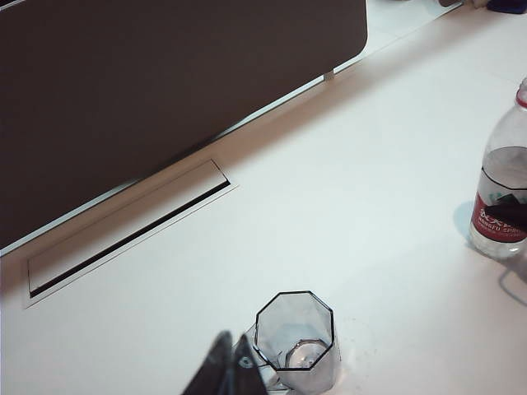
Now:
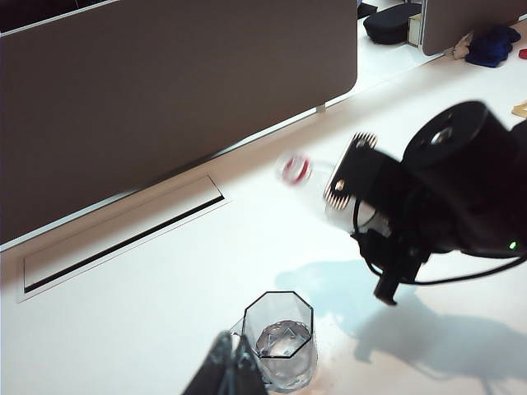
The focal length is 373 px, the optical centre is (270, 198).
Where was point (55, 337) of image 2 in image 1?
[63, 345]
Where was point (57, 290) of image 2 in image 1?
[62, 294]
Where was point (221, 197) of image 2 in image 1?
[227, 182]
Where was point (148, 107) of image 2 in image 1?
[139, 90]
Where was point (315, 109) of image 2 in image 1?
[323, 77]
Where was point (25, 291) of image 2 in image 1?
[31, 296]
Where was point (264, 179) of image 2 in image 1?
[272, 160]
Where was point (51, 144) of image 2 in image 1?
[39, 139]
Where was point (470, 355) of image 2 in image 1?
[513, 348]
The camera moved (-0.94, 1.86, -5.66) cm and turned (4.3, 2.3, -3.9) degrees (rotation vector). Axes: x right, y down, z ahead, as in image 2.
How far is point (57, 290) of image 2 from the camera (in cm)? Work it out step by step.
Same point in image 1: (62, 294)
Lens distortion: small
With the camera's turn undone = (62, 294) rotated by (-4.3, -2.3, 3.9) degrees = (30, 312)
Disparity in x = 30 - 57 = -27 px
Pixels from centre = 30 - 270 = -240 px
Depth = (focal length × move right - pixels from centre × move ahead) / disparity = (373 × (-0.94) - (-240) × (-5.66)) / (-27) = (-350.62 - 1358.4) / (-27) = -1709.02 / (-27) = 63.3 cm
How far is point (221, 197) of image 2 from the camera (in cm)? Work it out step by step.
Same point in image 1: (227, 182)
Lens distortion: small
With the camera's turn undone = (227, 182) rotated by (-4.3, -2.3, 3.9) degrees = (212, 207)
Disparity in y = 207 - 197 = 10 px
Pixels from centre = 207 - 198 = 9 px
Depth = (focal length × move down - pixels from centre × move ahead) / disparity = (373 × 1.86 - 9 × (-5.66)) / 10 = (693.78 - (-50.94)) / 10 = 744.72 / 10 = 74.5 cm
